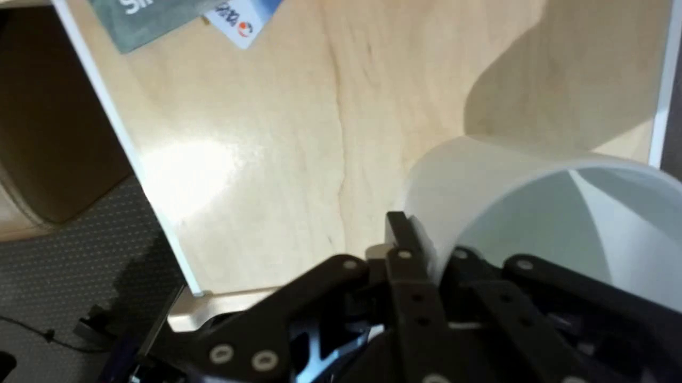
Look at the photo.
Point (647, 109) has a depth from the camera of 9.2 inches.
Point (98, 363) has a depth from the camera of 54.9 inches.
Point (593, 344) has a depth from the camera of 4.1 inches.
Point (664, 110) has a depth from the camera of 9.2 inches.
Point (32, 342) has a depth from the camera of 54.5 inches.
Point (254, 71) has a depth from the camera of 9.4 inches.
